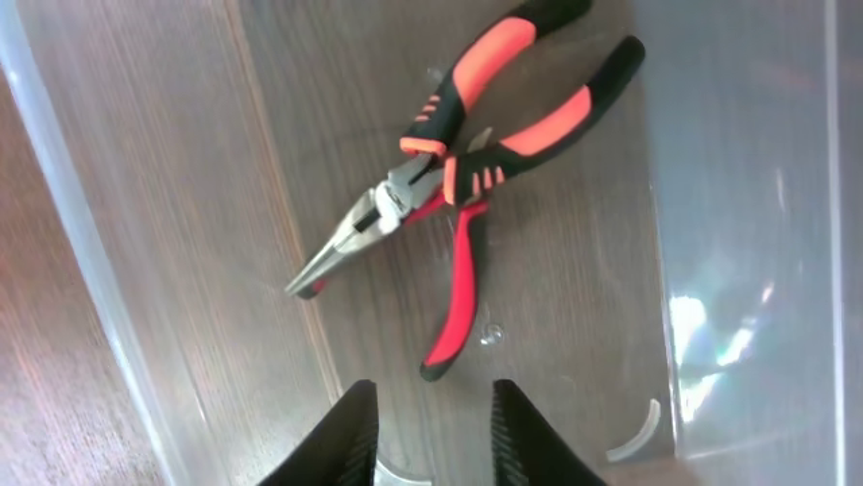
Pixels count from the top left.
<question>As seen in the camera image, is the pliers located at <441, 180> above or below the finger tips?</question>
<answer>above</answer>
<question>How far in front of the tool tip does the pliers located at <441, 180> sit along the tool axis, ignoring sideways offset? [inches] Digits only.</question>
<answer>3.5</answer>
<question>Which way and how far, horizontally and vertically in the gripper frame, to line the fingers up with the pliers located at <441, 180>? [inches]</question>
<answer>right: 0.2, up: 0.9</answer>
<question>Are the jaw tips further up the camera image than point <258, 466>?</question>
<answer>yes</answer>
